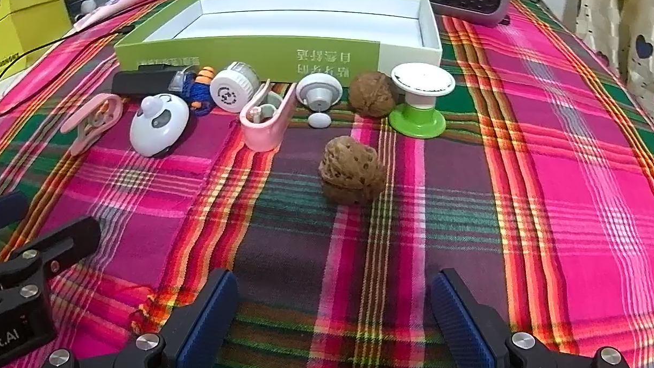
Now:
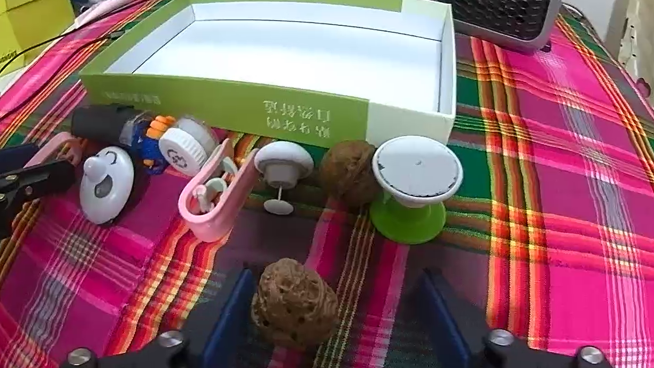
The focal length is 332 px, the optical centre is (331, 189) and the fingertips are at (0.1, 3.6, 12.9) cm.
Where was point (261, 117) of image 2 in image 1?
[292, 65]
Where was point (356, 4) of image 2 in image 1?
out of view
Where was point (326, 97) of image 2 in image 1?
[347, 41]
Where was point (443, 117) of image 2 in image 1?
[435, 51]
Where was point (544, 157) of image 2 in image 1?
[512, 90]
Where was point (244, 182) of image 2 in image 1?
[290, 104]
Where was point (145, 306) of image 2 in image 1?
[211, 204]
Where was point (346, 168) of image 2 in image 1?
[370, 84]
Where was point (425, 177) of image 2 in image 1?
[430, 81]
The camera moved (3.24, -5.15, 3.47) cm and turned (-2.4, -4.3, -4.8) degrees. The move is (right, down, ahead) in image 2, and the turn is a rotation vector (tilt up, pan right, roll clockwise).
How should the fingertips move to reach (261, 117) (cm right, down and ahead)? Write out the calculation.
Same point in image 1: (292, 65)
Lens distortion: too large to triangulate
Depth ≈ 16.0 cm
Right of the camera ≈ -3.5 cm
Down from the camera ≈ -3.6 cm
From the fingertips = (right, down, depth) - fingertips = (-3.5, -3.6, 16.0) - (0.1, 3.6, 12.9) = (-3.6, -7.2, 3.1) cm
Between the fingers? no
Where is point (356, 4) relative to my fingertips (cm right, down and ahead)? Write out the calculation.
Same point in image 1: out of view, so can't triangulate
Depth ≈ 23.3 cm
Right of the camera ≈ 1.9 cm
Down from the camera ≈ -14.6 cm
From the fingertips = (right, down, depth) - fingertips = (1.9, -14.6, 23.3) - (0.1, 3.6, 12.9) = (1.8, -18.2, 10.4) cm
Between the fingers? no
